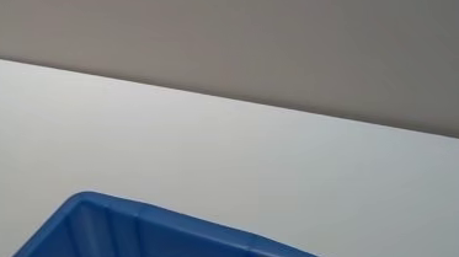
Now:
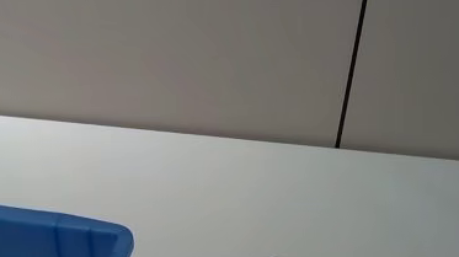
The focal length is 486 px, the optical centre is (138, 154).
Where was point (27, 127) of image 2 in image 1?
[194, 103]
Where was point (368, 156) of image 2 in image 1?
out of view
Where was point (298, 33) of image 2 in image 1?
out of view
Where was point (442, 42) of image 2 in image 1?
out of view
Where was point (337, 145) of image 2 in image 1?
out of view
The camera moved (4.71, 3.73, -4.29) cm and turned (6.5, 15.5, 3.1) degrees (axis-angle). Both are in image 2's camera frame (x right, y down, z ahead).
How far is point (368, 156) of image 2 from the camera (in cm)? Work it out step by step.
Match in image 1: out of view, so can't triangulate
Depth by eye ≈ 49.5 cm
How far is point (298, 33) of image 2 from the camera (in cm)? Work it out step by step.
Match in image 1: out of view, so can't triangulate
Depth by eye ≈ 47.1 cm
